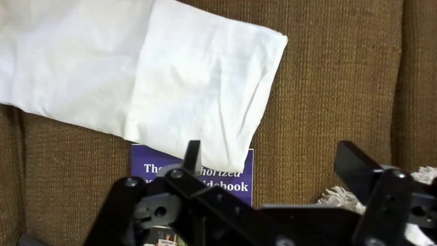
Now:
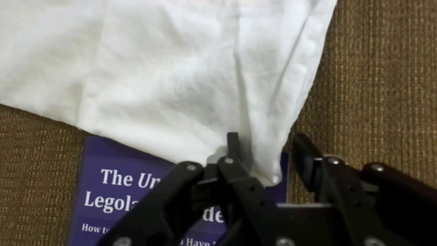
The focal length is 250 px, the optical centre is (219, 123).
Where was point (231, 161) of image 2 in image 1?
on the gripper
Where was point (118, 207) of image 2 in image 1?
hidden
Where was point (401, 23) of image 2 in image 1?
[318, 70]
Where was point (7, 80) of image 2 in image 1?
[67, 107]
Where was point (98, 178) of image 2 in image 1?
[143, 169]
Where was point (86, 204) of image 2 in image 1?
hidden
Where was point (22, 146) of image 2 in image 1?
[84, 149]
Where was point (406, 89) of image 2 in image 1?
[318, 111]
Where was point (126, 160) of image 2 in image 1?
[158, 158]
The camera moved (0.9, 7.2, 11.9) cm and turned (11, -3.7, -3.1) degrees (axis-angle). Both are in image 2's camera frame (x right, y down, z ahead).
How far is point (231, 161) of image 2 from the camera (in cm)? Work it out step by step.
Same point in image 1: it moves with the camera, so can't triangulate
Estimated depth ≈ 12.5 cm
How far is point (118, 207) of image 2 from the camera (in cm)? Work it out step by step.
Same point in image 1: hidden, so can't triangulate
Estimated depth ≈ 18.1 cm
